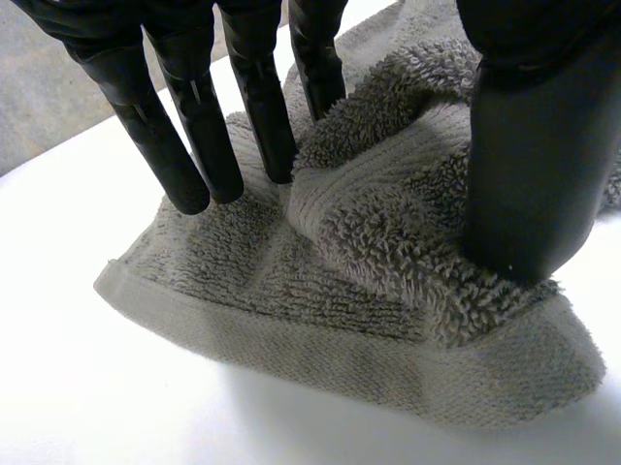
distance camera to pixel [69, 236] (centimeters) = 35.2
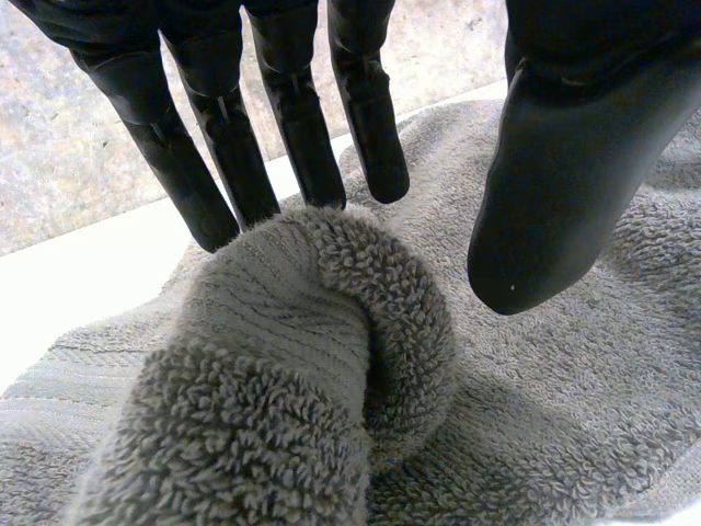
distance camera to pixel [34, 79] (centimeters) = 55.5
